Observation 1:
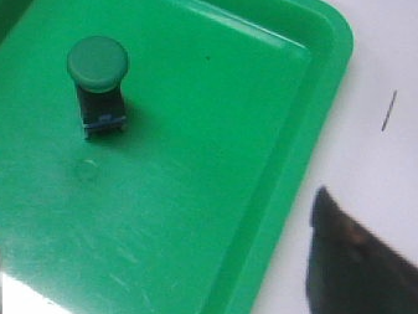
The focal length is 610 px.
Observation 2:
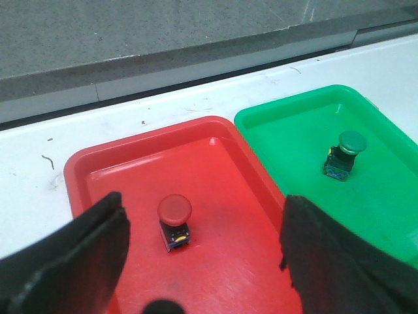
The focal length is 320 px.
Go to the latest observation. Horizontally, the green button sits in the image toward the right.
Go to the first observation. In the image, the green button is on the left.
